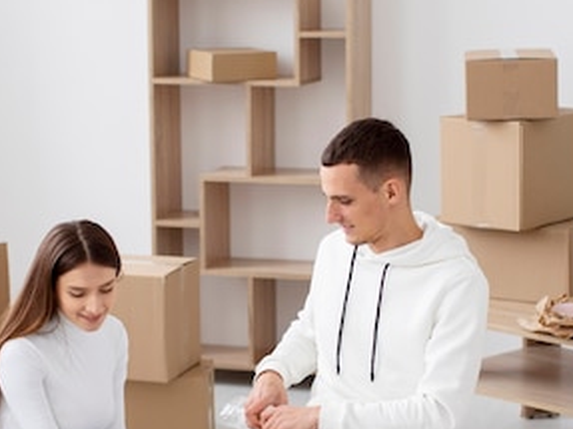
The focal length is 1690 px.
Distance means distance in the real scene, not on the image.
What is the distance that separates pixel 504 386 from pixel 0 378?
5.07ft

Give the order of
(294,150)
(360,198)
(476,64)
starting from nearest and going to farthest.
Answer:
(360,198) < (476,64) < (294,150)

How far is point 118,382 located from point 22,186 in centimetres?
213

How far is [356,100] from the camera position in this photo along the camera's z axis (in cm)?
497

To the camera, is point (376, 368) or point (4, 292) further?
point (4, 292)

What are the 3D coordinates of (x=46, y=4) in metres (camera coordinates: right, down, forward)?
(-0.75, -0.66, 5.33)

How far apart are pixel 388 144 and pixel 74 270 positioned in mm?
650

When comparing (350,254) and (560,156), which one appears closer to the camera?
(350,254)

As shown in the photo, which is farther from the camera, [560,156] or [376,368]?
[560,156]

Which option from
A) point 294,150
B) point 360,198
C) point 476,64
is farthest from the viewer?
point 294,150

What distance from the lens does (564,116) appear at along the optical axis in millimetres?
4469

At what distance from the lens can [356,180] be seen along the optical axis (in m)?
3.28

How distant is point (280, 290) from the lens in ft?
17.3

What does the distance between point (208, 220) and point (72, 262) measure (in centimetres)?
184

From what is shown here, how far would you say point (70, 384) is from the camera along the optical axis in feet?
10.8

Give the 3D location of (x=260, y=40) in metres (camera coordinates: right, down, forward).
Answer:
(-0.08, -0.52, 5.13)

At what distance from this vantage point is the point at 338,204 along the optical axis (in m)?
3.31

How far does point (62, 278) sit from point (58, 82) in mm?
2192

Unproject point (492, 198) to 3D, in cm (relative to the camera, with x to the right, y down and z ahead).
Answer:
(54, -4, 441)

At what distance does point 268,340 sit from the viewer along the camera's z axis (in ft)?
16.9

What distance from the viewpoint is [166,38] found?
16.7ft

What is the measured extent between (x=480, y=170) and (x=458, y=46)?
0.69m

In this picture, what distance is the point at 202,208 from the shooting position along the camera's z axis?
198 inches
